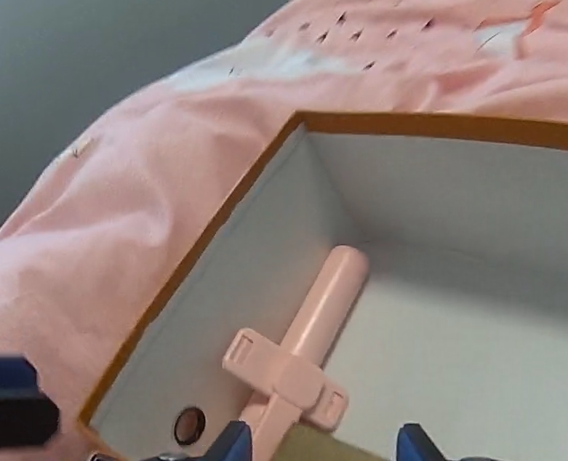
closest between the spot at pixel (228, 178) and the spot at pixel (58, 22) ... spot at pixel (228, 178)
the spot at pixel (387, 263) distance from lens (centimeters) ... 36.4
the spot at pixel (263, 78) depth estimate (centimeters) ... 46.0
the spot at pixel (58, 22) to the spot at pixel (228, 178) dist (centimeters) ... 117.5
the spot at pixel (53, 133) z distance from camera (centimeters) ... 136.7
